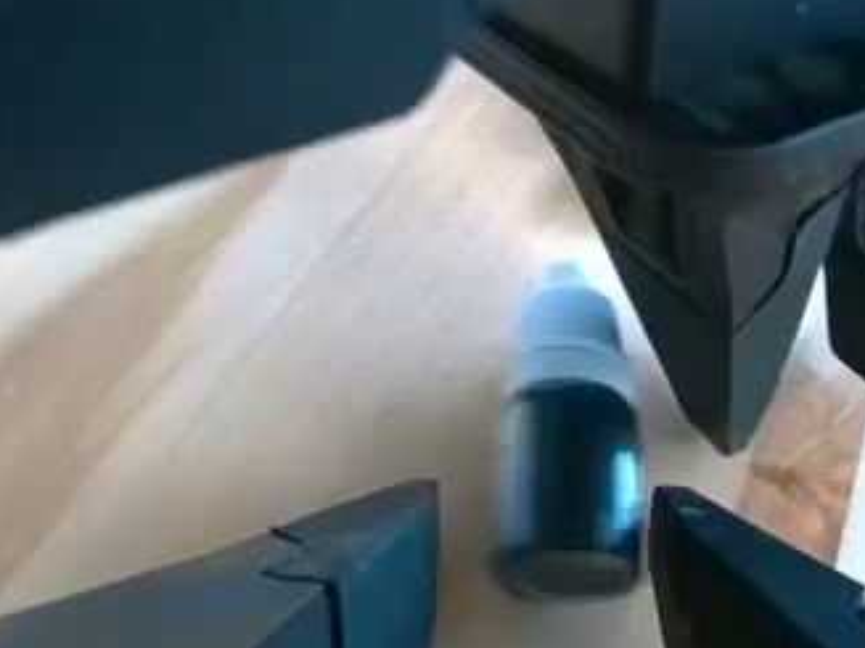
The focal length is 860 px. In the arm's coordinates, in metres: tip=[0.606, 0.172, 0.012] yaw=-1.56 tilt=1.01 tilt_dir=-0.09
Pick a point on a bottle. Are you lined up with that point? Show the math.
Bottle: pixel (572, 472)
Spot straight below the gripper: (556, 516)
Offset right in the image ≈ -0.001 m
Offset up in the image ≈ -0.001 m
Image right, in the arm's axes = (cos(yaw), sin(yaw)) = (cos(-1.56), sin(-1.56)) = (0.011, -1.000)
Image up, in the arm's axes = (-sin(yaw), cos(yaw)) = (1.000, 0.011)
Move = offset right · image right + offset up · image up = -0.001 · (0.011, -1.000) + (-0.001) · (1.000, 0.011) = (-0.001, 0.001) m
Target = tip + move = (0.606, 0.172) + (-0.001, 0.001) = (0.605, 0.173) m
Length of the move = √((-0.001)² + 0.001²) = 0.001 m
Lined up (within 0.02 m)? 0.001 < 0.02, so yes
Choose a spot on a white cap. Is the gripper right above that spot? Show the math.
White cap: pixel (567, 326)
Spot straight below the gripper: (556, 516)
Offset right in the image ≈ 0.000 m
Offset up in the image ≈ 0.023 m
Image right, in the arm's axes = (cos(yaw), sin(yaw)) = (cos(-1.56), sin(-1.56)) = (0.011, -1.000)
Image up, in the arm's axes = (-sin(yaw), cos(yaw)) = (1.000, 0.011)
Move = offset right · image right + offset up · image up = 0.000 · (0.011, -1.000) + 0.023 · (1.000, 0.011) = (0.023, 0.000) m
Target = tip + move = (0.606, 0.172) + (0.023, 0.000) = (0.629, 0.172) m
Length of the move = √(0.023² + 0.000²) = 0.023 m
Lined up (within 0.02 m)? 0.023 ≥ 0.02, so no
